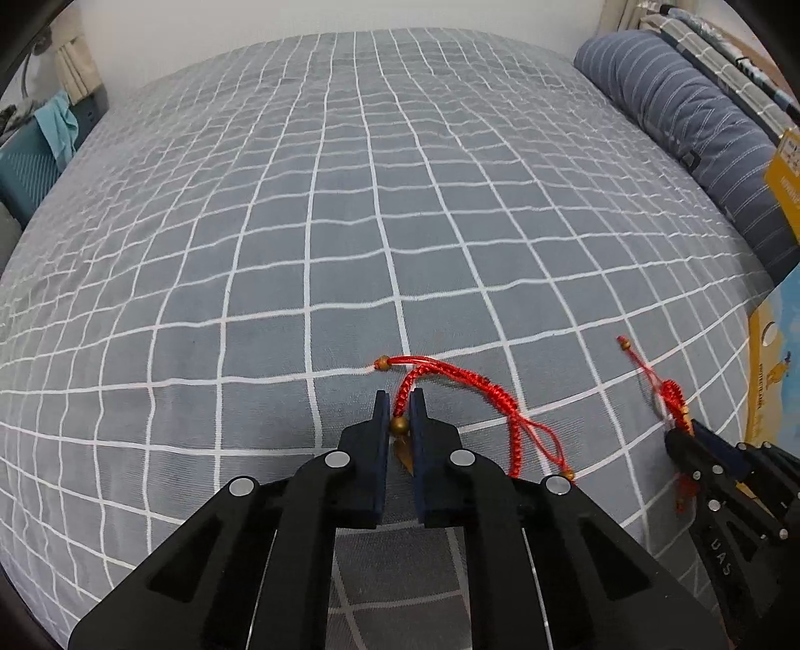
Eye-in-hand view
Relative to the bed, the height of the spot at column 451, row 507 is 0.059 m.
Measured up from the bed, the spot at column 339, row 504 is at 0.058 m.
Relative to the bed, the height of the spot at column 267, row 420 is 0.000 m.
